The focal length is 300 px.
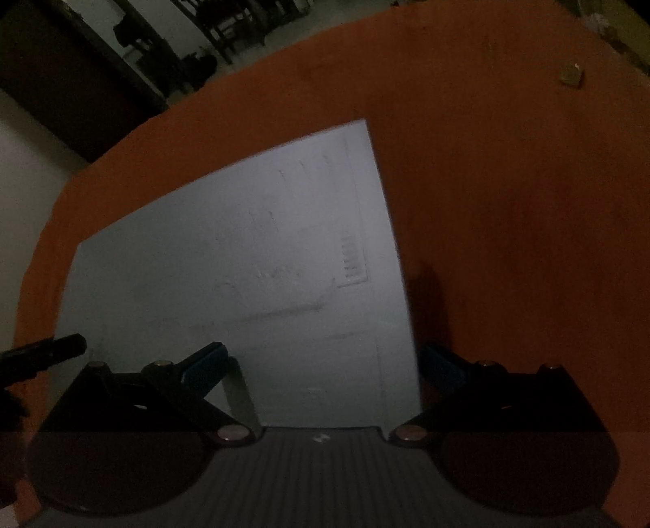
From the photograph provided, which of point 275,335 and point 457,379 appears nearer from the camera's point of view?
point 457,379

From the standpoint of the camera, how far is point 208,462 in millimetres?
49

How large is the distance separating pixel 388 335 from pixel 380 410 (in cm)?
2.9

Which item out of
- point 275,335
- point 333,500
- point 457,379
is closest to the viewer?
point 333,500

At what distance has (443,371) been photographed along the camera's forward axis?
4.11 inches

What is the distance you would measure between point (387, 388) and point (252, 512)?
0.079 meters

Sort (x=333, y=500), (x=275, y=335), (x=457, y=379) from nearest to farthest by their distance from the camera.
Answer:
(x=333, y=500), (x=457, y=379), (x=275, y=335)

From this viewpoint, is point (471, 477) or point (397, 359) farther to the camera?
point (397, 359)

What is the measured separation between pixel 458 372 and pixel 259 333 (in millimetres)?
85

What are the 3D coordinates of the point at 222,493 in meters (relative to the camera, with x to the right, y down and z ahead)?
(-0.019, 0.037, 0.041)

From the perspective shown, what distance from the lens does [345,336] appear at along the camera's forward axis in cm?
11.8

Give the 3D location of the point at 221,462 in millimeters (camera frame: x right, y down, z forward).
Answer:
(-22, 36, 50)

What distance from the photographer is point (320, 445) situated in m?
0.057

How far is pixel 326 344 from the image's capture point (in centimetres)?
12.0

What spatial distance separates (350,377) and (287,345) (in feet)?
0.099

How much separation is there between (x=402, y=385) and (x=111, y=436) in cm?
9.7

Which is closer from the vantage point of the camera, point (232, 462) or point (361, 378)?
point (232, 462)

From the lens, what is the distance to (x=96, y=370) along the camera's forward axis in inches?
2.98

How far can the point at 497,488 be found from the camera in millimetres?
39

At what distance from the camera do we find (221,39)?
5.853 ft

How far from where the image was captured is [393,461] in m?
0.051

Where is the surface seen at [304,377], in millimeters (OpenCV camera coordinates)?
(-10, 39, 120)

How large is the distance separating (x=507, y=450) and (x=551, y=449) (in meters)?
0.011
